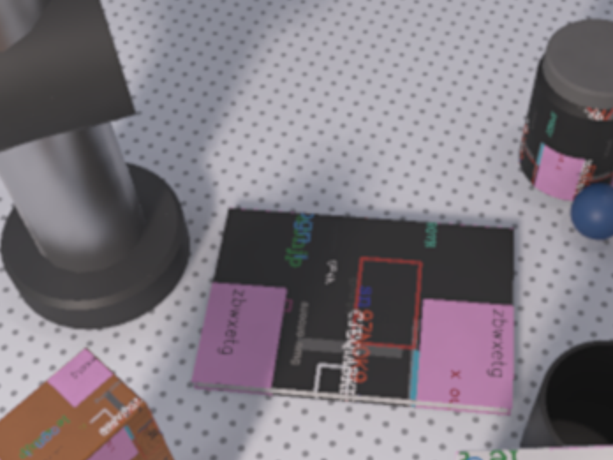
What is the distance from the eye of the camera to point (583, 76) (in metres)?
0.58

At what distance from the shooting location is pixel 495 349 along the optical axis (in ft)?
1.90

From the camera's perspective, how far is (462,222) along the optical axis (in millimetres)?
654

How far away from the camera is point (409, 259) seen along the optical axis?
624 mm

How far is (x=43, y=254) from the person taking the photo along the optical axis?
0.61m

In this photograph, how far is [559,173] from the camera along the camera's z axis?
2.079 ft

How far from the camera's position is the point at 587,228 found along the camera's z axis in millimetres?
617

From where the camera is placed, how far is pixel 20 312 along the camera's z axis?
0.63 metres
